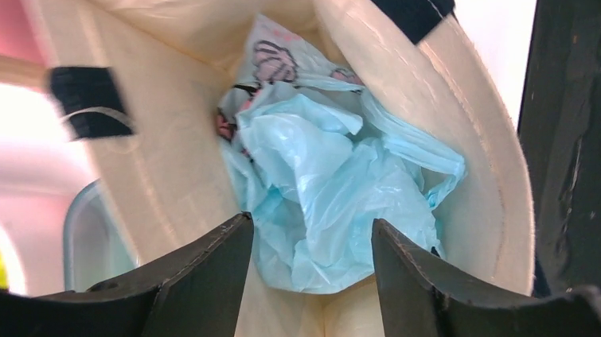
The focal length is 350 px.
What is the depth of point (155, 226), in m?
0.179
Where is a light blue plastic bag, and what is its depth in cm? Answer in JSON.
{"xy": [325, 172], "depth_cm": 24.0}
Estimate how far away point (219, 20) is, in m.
0.263
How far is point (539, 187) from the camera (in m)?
0.374
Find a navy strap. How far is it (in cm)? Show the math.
Position in the image: (83, 88)
Endpoints: (74, 67), (106, 137)
Size in pixels = sqrt((106 - 74)^2 + (137 - 67)^2) = 77 px
Real size ≈ 3.7 cm
Distance from the camera = focal length * real size / size in pixels = 350 * 3.7 / 77 = 16.8 cm
